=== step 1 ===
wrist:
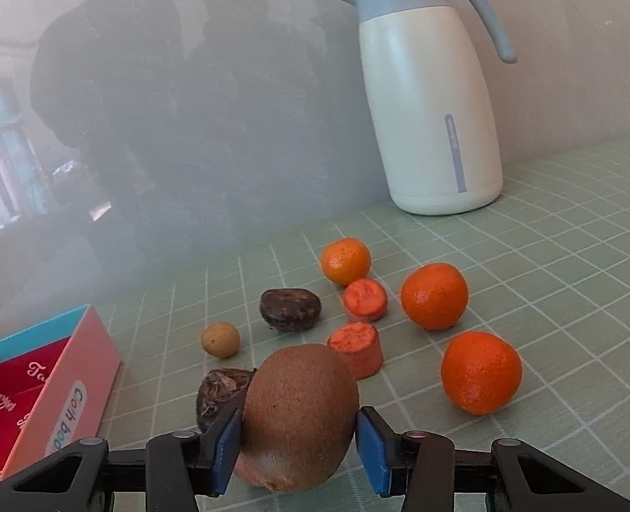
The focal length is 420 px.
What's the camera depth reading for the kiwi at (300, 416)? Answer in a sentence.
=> The kiwi at (300, 416) sits 127 mm from the camera.
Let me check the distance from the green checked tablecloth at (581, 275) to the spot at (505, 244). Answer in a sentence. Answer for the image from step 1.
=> Measured in 3D, the distance from the green checked tablecloth at (581, 275) to the spot at (505, 244) is 81 mm.
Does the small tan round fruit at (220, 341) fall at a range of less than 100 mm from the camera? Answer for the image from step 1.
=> No
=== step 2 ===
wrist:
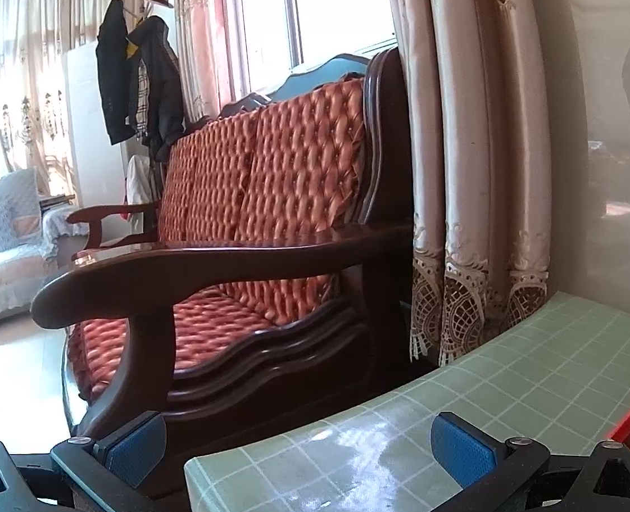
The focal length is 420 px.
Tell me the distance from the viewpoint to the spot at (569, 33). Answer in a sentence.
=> Along the camera's viewing axis, the spot at (569, 33) is 489 mm out.
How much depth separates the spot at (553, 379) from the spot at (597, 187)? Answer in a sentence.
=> The spot at (597, 187) sits deeper in the scene than the spot at (553, 379), by 183 mm.
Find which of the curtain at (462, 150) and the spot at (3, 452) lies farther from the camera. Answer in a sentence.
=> Comparing the curtain at (462, 150) with the spot at (3, 452), the object at greater depth is the curtain at (462, 150).
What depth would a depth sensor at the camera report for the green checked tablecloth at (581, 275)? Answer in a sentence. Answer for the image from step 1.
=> Relative to the camera, the green checked tablecloth at (581, 275) sits at a depth of 269 mm.
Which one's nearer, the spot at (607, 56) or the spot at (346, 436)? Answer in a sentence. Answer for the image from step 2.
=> In the comparison between the spot at (607, 56) and the spot at (346, 436), the closer to the camera is the spot at (346, 436).
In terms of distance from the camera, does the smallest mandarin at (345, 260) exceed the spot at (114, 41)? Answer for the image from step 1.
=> No
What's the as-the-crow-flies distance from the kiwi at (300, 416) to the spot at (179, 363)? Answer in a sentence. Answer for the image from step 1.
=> The vector from the kiwi at (300, 416) to the spot at (179, 363) has a length of 210 mm.
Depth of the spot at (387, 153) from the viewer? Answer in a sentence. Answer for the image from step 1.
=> The spot at (387, 153) appears at a camera distance of 437 mm.
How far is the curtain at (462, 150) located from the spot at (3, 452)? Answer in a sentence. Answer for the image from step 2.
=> A string stretched from the curtain at (462, 150) to the spot at (3, 452) would measure 579 mm.
